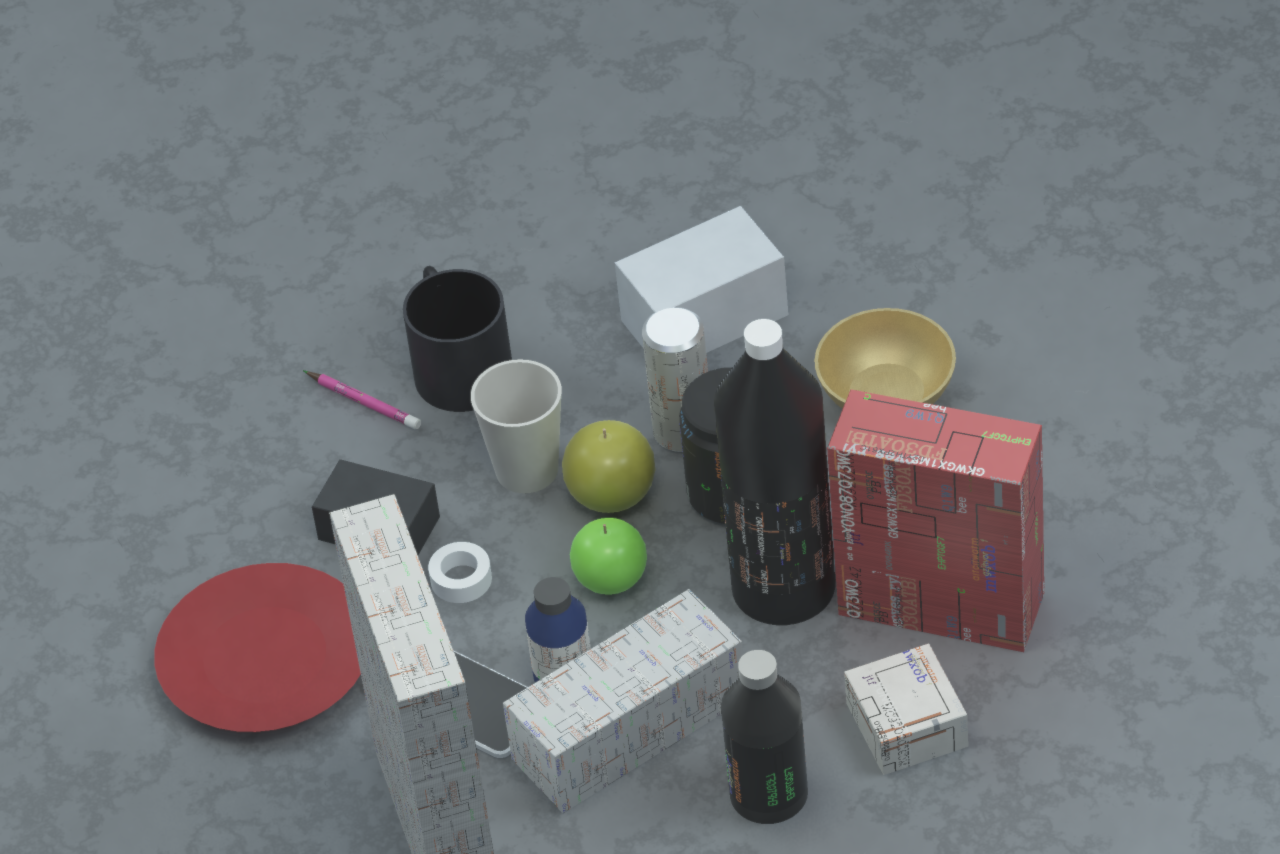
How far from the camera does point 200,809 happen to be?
366.2cm

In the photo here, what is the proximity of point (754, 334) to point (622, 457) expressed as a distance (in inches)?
11.39

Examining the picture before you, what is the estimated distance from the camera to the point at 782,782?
3.571 m

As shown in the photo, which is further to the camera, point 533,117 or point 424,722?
point 533,117

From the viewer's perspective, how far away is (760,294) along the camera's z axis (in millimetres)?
3949

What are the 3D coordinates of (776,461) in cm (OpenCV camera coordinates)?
(11.0, 2.8, 359.4)

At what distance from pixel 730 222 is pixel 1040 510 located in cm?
46.8

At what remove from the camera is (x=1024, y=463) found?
3566 millimetres

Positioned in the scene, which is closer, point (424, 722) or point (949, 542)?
point (424, 722)

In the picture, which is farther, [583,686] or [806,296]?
[806,296]

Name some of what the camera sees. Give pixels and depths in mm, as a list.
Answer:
- box (411, 684): 3339 mm

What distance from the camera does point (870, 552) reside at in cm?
367.4

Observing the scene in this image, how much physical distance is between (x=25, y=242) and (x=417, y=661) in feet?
3.074

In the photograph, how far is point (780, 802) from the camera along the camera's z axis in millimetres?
3588

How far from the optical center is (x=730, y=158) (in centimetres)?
412.9

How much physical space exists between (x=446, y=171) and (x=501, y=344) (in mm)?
293

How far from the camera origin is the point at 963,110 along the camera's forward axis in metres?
4.148

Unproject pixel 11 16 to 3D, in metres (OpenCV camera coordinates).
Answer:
(-0.611, -0.399, 4.339)
